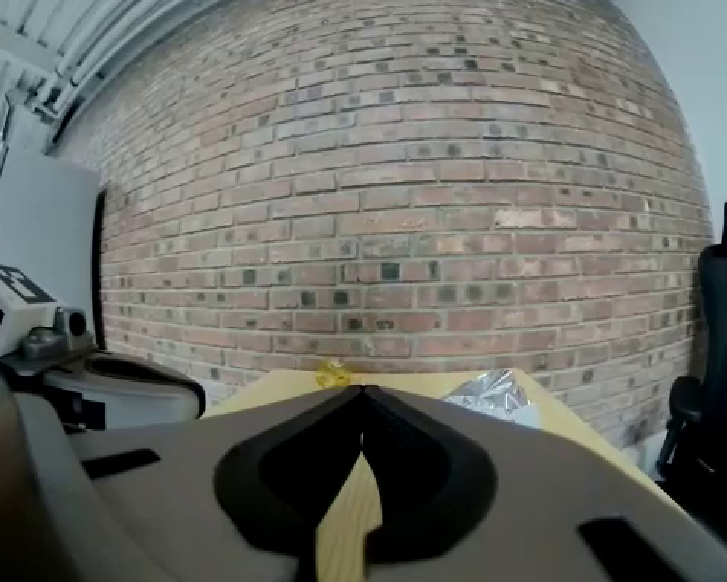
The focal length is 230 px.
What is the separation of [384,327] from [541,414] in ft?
1.18

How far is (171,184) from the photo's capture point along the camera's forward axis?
0.63m

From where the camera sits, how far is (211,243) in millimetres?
606

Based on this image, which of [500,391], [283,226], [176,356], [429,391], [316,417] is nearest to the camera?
[316,417]

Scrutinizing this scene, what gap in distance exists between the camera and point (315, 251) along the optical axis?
553 mm

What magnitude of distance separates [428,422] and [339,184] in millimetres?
556

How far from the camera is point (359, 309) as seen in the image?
0.55m

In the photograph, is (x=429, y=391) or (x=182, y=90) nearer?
(x=429, y=391)

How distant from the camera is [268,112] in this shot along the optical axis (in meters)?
0.55

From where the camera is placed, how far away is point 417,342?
52.8cm

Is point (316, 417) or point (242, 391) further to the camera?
point (242, 391)

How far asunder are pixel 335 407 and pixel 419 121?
634 mm

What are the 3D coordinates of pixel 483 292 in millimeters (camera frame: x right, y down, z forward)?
(275, 7, 494)

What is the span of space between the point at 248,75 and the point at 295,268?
714 mm

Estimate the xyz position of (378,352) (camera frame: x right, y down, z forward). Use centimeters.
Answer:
(3.4, 14.7, 54.6)

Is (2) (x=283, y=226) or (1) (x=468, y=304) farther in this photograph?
(2) (x=283, y=226)

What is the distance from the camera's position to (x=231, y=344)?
617 millimetres

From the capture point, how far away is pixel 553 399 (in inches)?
12.49

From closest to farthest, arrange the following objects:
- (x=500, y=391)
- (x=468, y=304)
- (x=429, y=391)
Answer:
(x=500, y=391) → (x=429, y=391) → (x=468, y=304)

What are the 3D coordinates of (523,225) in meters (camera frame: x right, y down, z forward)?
(0.378, -0.150, 0.465)

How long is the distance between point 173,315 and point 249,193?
1.621 feet

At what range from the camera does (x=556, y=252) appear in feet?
1.49

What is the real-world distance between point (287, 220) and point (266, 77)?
1.734 ft
